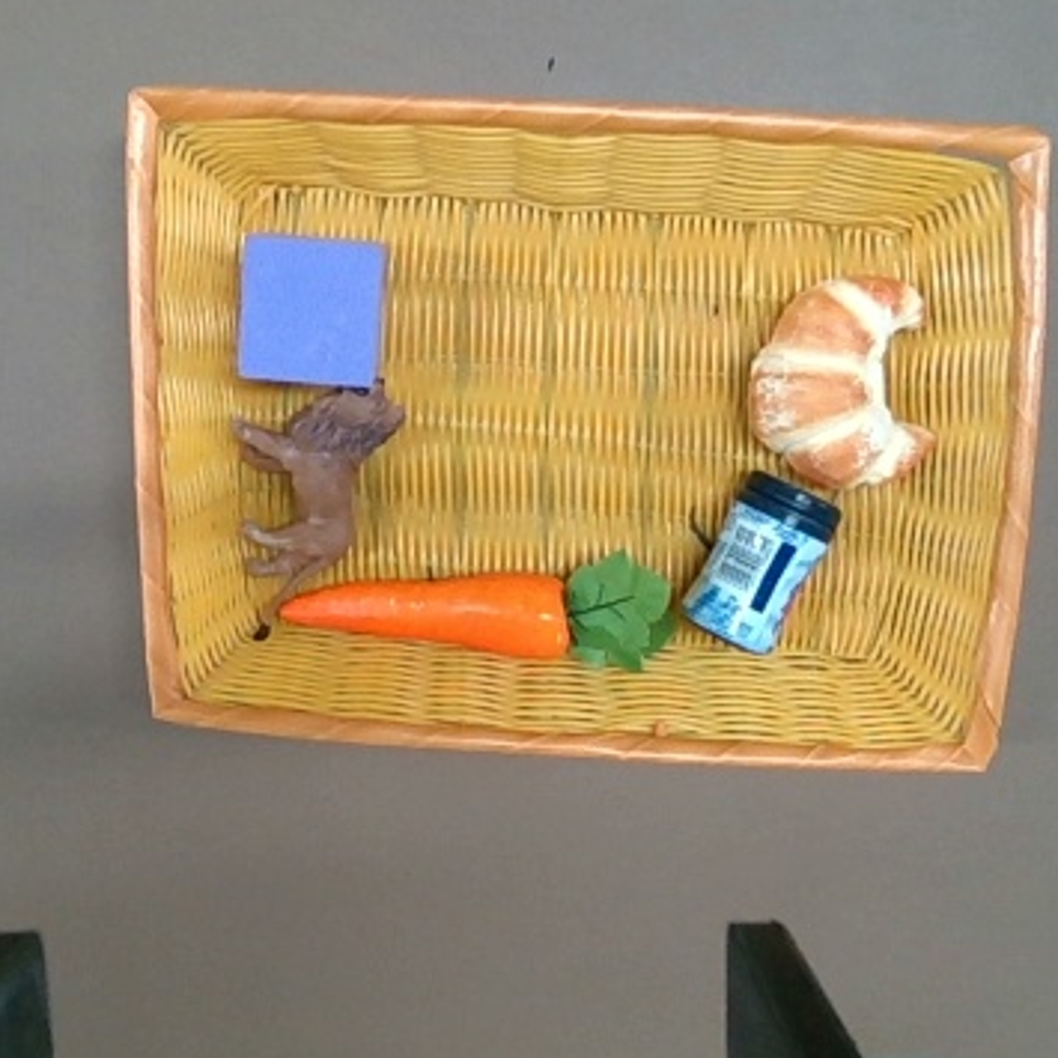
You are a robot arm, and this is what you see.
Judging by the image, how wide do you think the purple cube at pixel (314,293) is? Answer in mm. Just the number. 60
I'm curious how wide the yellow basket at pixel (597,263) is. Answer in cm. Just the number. 39.3
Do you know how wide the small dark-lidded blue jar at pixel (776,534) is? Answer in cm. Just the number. 4.2
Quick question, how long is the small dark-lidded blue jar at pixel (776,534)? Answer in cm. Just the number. 7.5
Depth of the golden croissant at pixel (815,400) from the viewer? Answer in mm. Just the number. 513
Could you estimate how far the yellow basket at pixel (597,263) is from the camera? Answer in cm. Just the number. 54.9
